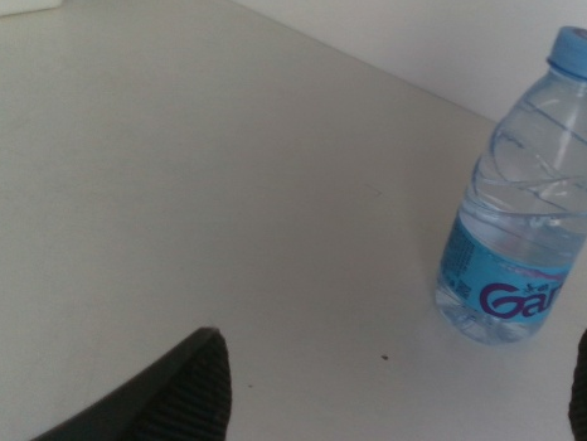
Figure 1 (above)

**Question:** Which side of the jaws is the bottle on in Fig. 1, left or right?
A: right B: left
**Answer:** A

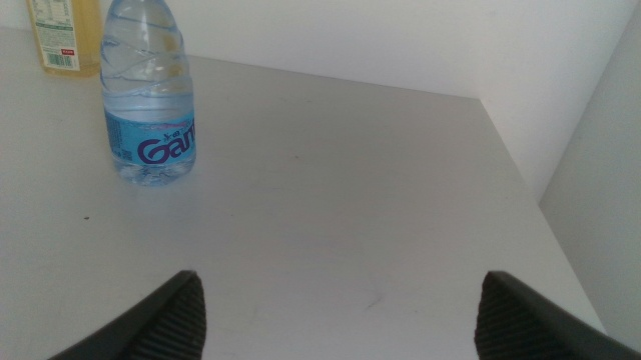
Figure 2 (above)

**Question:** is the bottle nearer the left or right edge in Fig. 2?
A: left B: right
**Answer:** A

